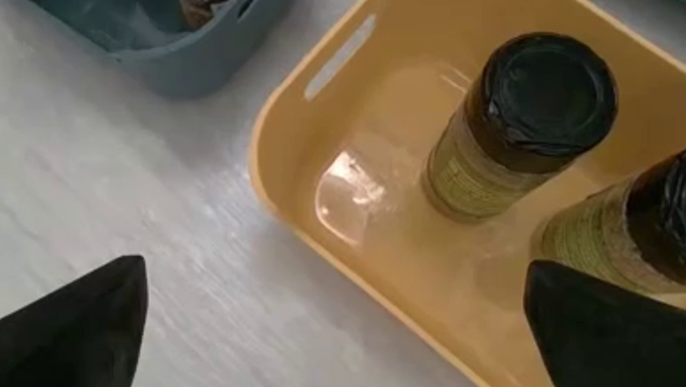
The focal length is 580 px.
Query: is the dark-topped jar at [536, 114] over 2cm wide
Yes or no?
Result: Yes.
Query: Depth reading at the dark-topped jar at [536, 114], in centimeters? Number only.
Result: 18.1
